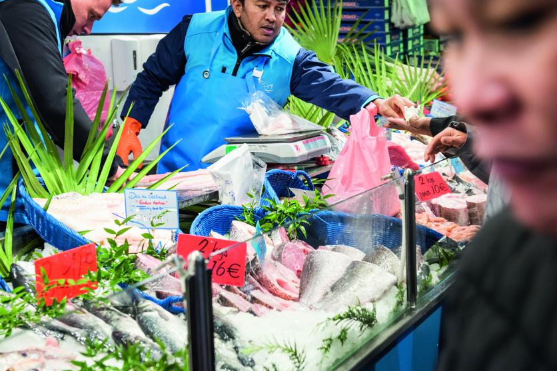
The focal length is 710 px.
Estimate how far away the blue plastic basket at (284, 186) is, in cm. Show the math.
Edges: (262, 196), (313, 183)
Actual span ≈ 21.9 cm
Span in pixels = √((313 − 262)² + (196 − 183)²) = 53 px
Distance = focal length × actual span ÷ span in pixels = 710 × 21.9 ÷ 53 = 293.4 cm
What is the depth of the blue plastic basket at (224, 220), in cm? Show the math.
Edges: (193, 220), (262, 217)
Actual span ≈ 24.1 cm
Span in pixels = √((262 − 193)² + (220 − 217)²) = 69 px
Distance = focal length × actual span ÷ span in pixels = 710 × 24.1 ÷ 69 = 248.0 cm
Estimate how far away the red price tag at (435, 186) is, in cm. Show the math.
Edges: (415, 192), (446, 182)
Actual span ≈ 11.6 cm
Span in pixels = √((446 − 415)² + (192 − 182)²) = 33 px
Distance = focal length × actual span ÷ span in pixels = 710 × 11.6 ÷ 33 = 249.6 cm
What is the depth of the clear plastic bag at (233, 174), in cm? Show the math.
Edges: (241, 145), (241, 205)
Actual span ≈ 23.7 cm
Span in pixels = 205 − 145 = 60 px
Distance = focal length × actual span ÷ span in pixels = 710 × 23.7 ÷ 60 = 280.4 cm
